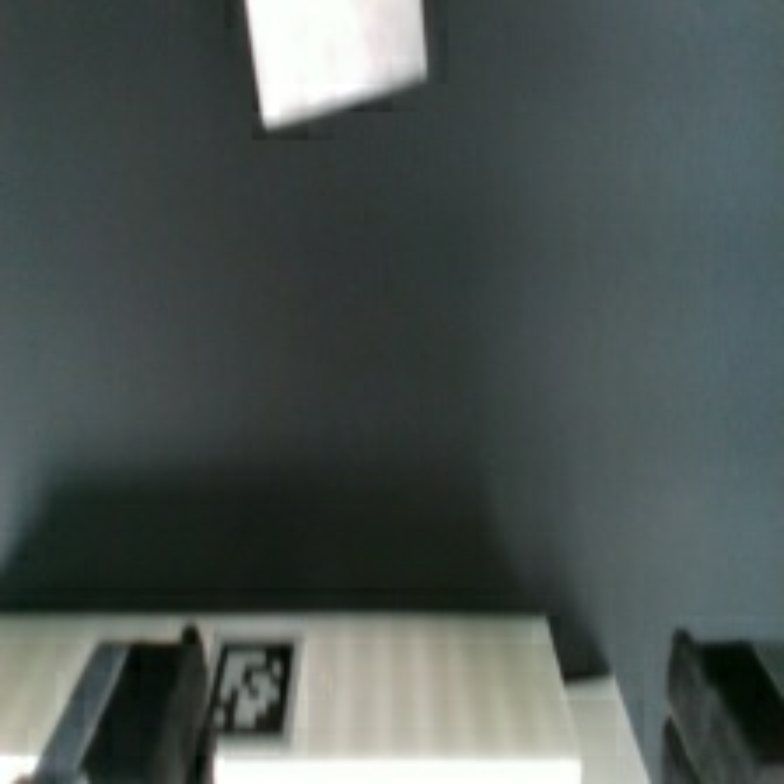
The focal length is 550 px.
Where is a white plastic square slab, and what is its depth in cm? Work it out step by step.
Pixel: (313, 57)
Edge pixels: (257, 65), (424, 42)
Apparent size = sqrt((424 - 257)^2 + (65 - 42)^2) = 169 px
Physical size: about 3.0 cm
Distance = focal length * physical size / apparent size = 550 * 3.0 / 169 = 9.8 cm
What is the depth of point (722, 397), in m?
0.147
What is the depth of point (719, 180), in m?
0.135
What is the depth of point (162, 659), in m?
0.077
